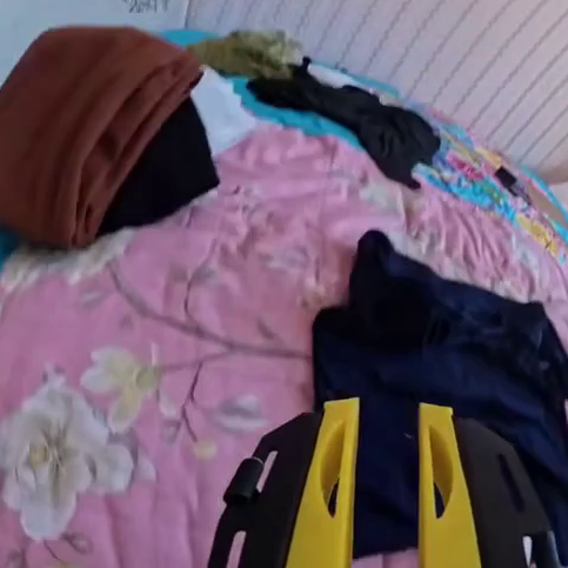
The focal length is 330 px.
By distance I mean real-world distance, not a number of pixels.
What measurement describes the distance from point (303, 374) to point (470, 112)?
198.3 cm

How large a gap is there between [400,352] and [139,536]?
30.4cm

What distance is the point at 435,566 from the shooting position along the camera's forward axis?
0.146 feet

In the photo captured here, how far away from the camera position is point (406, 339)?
340 millimetres

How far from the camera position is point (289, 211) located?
506mm

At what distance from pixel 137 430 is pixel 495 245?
2.491 ft

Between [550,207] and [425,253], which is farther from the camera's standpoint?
[550,207]

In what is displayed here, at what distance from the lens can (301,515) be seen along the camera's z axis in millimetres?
66

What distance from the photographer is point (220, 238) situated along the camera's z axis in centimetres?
43.2

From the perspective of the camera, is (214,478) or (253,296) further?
(253,296)

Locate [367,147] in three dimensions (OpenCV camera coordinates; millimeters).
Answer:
(182, -348, 807)

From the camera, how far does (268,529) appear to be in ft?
0.208

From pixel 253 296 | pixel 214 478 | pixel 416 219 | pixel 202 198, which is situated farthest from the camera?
pixel 416 219

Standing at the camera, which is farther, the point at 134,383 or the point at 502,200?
the point at 502,200

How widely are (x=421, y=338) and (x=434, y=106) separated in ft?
6.036

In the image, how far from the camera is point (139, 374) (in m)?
0.274

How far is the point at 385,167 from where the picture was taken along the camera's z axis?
2.467ft

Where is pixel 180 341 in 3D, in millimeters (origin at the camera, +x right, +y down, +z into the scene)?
(-96, 47, 306)

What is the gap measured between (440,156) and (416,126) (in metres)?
0.135

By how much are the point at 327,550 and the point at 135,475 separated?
221mm

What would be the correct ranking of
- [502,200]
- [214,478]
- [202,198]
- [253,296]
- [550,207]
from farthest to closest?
[550,207]
[502,200]
[202,198]
[253,296]
[214,478]

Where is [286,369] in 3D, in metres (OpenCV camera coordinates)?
(0.001, 0.080, 0.313)

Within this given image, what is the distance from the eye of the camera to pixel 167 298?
13.32 inches
